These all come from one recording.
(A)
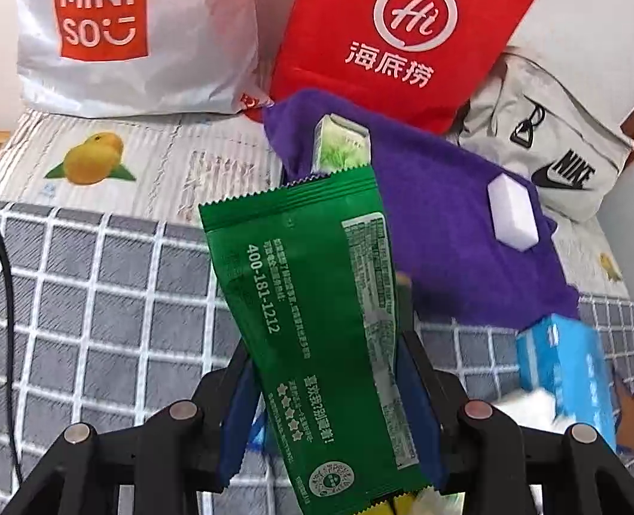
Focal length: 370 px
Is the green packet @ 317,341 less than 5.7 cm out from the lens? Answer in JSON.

{"value": false}

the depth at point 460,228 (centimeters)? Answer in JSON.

{"value_cm": 37.2}

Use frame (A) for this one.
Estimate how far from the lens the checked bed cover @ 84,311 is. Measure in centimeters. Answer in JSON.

{"value_cm": 20.9}

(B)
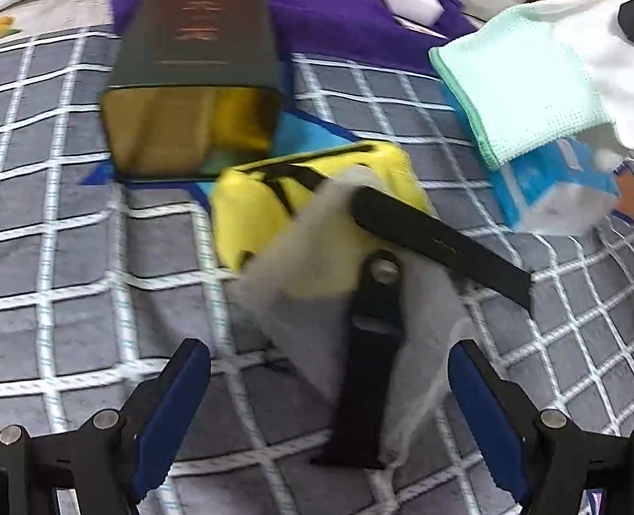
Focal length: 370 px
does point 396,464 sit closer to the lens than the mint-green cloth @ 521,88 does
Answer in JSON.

{"value": false}

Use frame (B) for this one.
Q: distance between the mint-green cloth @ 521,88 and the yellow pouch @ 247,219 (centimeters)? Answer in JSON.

{"value_cm": 11.5}

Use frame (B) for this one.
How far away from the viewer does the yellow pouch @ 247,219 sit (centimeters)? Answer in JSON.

{"value_cm": 14.5}

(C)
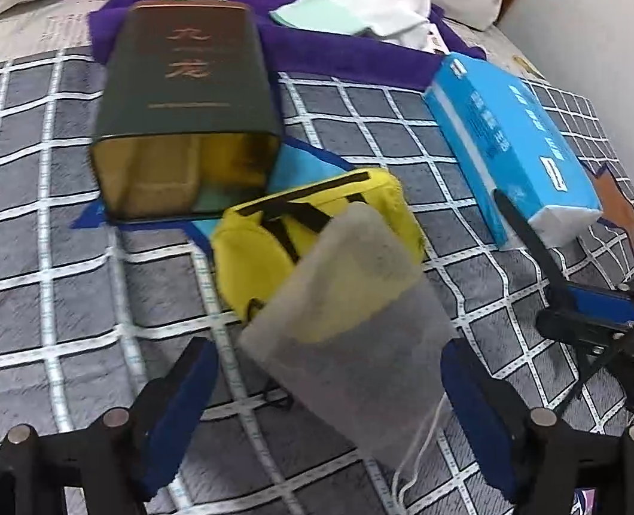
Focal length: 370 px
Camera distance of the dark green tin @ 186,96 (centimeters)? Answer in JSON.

{"value_cm": 13.1}

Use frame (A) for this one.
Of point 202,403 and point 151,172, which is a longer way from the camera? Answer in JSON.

{"value": "point 151,172"}

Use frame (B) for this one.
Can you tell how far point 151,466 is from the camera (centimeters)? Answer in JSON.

{"value_cm": 6.5}

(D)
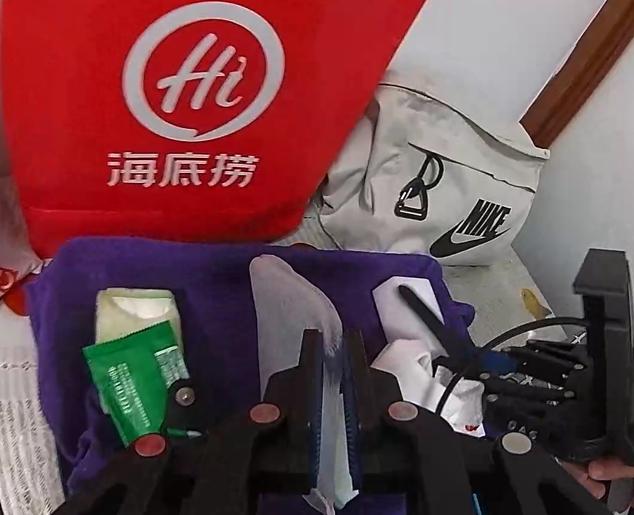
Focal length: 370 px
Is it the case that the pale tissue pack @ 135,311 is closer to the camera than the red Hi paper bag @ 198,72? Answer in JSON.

{"value": false}

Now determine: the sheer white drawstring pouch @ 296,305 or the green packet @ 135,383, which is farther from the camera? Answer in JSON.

{"value": "green packet"}

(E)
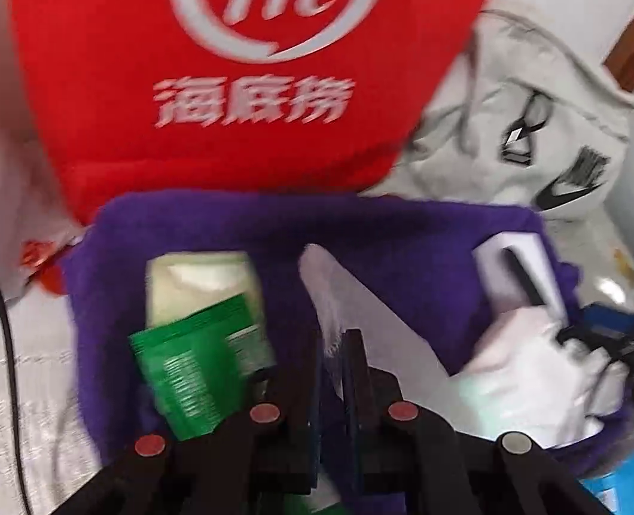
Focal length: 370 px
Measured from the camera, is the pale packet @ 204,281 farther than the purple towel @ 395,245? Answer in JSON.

{"value": false}

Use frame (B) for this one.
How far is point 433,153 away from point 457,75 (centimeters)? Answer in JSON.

{"value_cm": 12.2}

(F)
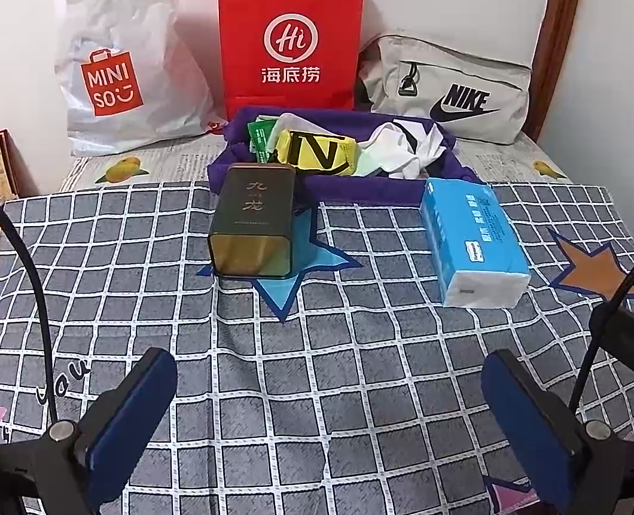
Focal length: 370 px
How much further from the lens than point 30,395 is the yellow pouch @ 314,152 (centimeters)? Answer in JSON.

{"value_cm": 22.3}

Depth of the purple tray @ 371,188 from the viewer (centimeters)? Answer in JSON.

{"value_cm": 44.7}

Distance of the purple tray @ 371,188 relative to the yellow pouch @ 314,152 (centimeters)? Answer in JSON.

{"value_cm": 9.1}

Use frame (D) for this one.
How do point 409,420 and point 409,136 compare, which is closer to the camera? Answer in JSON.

{"value": "point 409,420"}

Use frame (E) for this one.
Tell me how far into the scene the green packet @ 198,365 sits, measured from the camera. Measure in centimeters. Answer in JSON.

{"value_cm": 14.5}

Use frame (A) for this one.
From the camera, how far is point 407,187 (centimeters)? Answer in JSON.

{"value_cm": 37.9}

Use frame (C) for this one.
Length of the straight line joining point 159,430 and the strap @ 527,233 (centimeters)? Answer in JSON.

{"value_cm": 17.9}

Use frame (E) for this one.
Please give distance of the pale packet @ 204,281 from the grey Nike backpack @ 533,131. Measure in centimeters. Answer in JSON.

{"value_cm": 25.8}

